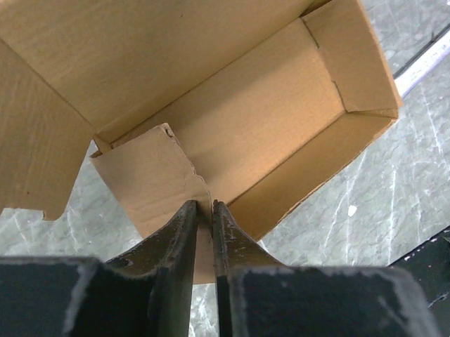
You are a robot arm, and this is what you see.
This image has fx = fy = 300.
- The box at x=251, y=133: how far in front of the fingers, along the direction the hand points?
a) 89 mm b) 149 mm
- a
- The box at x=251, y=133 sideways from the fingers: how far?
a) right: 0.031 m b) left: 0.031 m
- a
